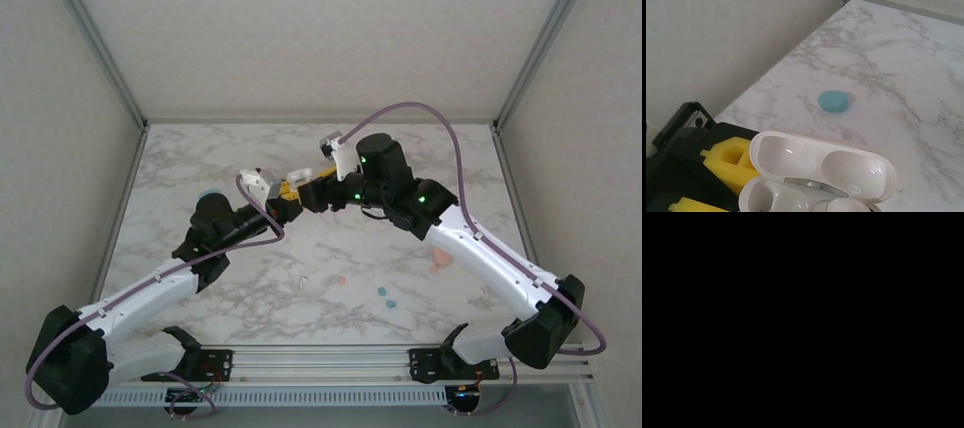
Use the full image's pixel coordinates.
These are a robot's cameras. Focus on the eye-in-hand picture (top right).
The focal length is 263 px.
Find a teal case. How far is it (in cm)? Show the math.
Pixel: (834, 101)
Edges: (818, 101), (848, 101)
Size in the image = 848 - 818 = 30 px
Actual size ≈ 5.9 cm
Distance = focal length * actual size / size in the image = 263 * 5.9 / 30 = 51.7 cm
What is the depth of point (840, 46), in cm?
64.2
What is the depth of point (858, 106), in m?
0.52
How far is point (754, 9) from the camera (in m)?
0.65
